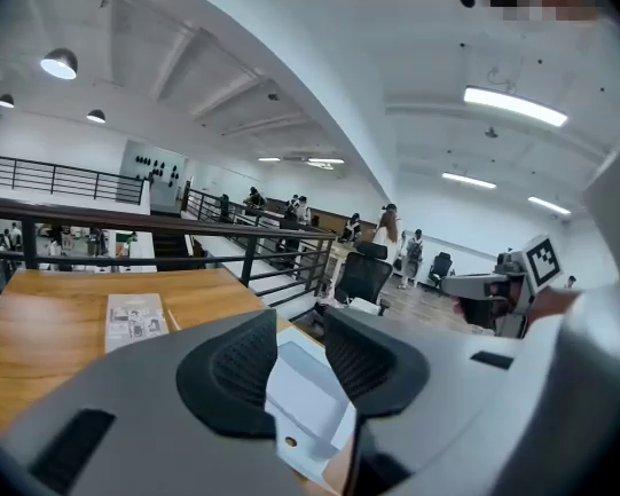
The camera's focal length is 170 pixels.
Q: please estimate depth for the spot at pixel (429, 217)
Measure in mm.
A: 4520 mm from the camera.
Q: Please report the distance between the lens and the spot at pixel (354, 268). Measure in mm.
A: The spot at pixel (354, 268) sits about 1893 mm away.
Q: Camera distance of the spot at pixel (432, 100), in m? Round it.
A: The spot at pixel (432, 100) sits about 1.88 m away.
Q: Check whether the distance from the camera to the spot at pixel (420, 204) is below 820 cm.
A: yes
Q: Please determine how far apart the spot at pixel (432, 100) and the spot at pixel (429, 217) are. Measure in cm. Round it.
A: It's about 336 cm.
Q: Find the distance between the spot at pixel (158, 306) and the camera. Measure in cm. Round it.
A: Maybe 43 cm.
